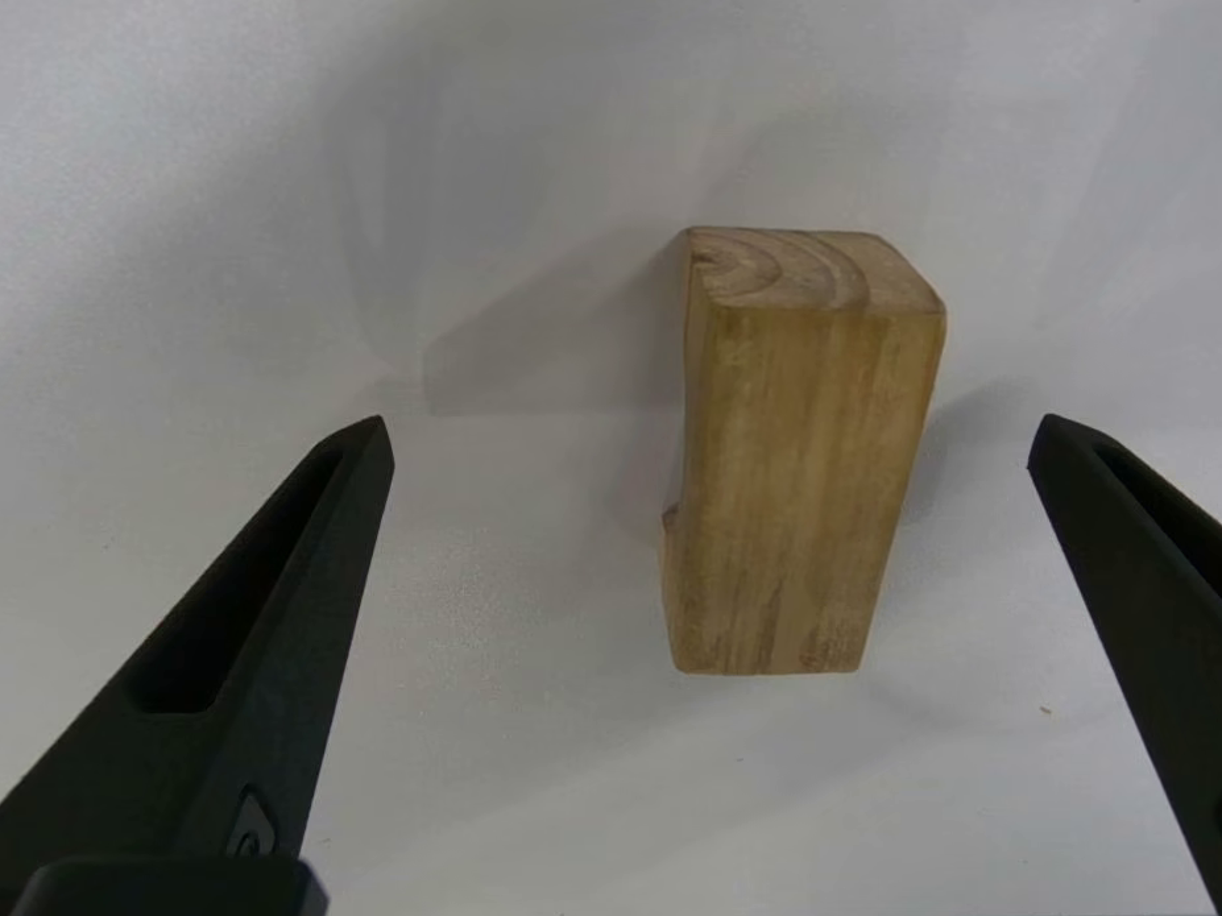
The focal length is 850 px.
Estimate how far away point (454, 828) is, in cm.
19.7
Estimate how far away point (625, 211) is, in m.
0.122
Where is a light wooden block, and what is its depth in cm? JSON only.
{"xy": [815, 319], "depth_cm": 9.8}
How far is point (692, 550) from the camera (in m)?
0.116
